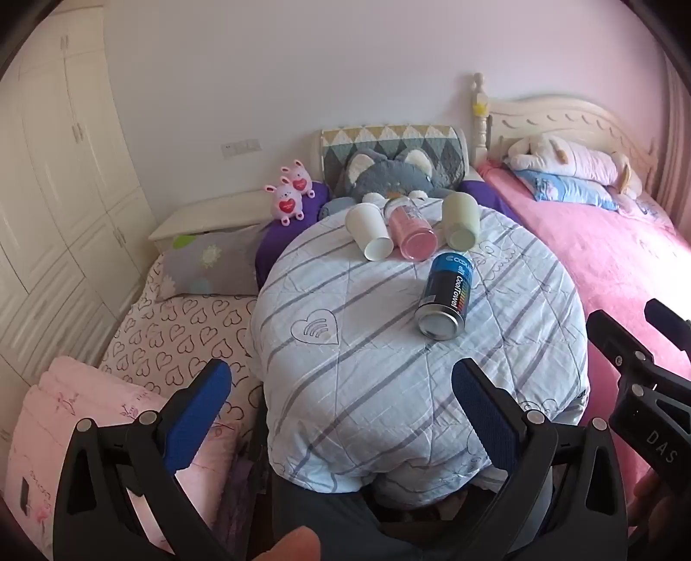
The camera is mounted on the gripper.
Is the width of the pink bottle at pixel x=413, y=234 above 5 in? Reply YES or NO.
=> NO.
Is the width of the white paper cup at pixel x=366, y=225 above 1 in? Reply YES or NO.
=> YES.
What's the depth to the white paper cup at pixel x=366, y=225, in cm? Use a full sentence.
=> From where the picture was taken, the white paper cup at pixel x=366, y=225 is about 44.9 cm away.
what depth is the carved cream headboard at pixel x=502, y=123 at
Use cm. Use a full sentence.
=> The carved cream headboard at pixel x=502, y=123 is at a depth of 100.6 cm.
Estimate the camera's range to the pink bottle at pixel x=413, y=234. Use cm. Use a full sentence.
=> The distance from the camera to the pink bottle at pixel x=413, y=234 is 41.6 cm.
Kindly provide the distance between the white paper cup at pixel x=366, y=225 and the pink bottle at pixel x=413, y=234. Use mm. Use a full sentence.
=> The vector from the white paper cup at pixel x=366, y=225 to the pink bottle at pixel x=413, y=234 has a length of 85 mm.
